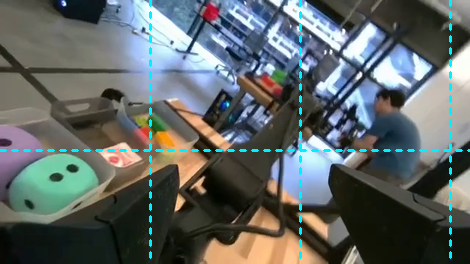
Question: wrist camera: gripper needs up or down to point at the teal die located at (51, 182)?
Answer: Down

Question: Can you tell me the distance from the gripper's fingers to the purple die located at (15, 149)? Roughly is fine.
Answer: ~39 cm

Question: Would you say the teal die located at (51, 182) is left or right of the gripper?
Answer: Left

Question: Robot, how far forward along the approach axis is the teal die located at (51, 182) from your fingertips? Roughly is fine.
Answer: ~19 cm

